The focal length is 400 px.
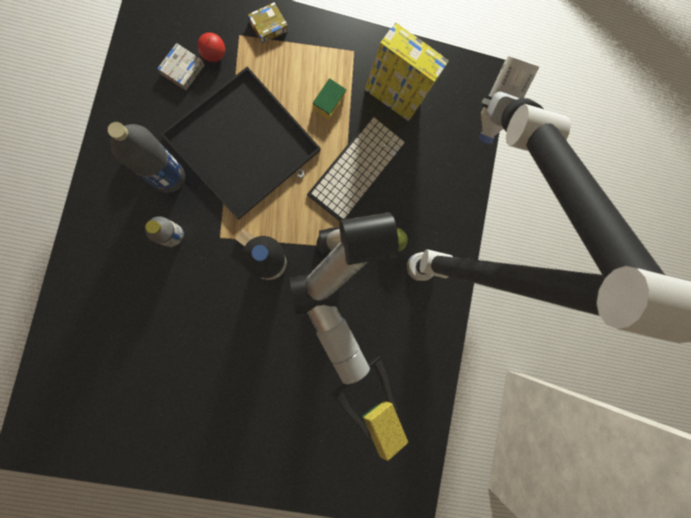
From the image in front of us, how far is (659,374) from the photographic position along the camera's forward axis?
6.092 ft

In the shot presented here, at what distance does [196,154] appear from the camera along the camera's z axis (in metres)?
1.08

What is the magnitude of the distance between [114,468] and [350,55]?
1258mm

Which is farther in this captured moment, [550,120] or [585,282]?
[550,120]

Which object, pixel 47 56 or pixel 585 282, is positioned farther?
pixel 47 56

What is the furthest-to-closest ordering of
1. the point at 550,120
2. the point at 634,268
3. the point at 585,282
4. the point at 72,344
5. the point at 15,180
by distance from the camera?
the point at 15,180 → the point at 72,344 → the point at 550,120 → the point at 585,282 → the point at 634,268

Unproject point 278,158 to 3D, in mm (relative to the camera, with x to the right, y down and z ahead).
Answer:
(-184, -276, 1105)

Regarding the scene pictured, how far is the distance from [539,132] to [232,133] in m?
0.81

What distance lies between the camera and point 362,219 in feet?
1.91

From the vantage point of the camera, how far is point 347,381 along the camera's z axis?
2.443 feet

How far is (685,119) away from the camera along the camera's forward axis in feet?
6.50

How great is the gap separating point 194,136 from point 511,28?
5.370ft

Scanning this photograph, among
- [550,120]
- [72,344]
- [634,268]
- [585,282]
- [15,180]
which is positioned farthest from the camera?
[15,180]

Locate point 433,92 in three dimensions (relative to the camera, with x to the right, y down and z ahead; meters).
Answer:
(0.257, -0.487, 1.179)

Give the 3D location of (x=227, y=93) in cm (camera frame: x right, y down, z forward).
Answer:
(-32.3, -45.2, 110.2)

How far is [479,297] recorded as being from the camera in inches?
70.14

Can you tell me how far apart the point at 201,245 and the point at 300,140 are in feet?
1.29

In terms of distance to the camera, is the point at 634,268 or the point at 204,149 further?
the point at 204,149

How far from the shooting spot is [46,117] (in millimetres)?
1621

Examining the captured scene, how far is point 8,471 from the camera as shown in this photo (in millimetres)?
1504

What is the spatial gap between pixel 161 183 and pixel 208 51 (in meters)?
0.38

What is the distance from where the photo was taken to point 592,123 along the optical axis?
1.92 m

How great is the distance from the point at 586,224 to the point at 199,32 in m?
1.11
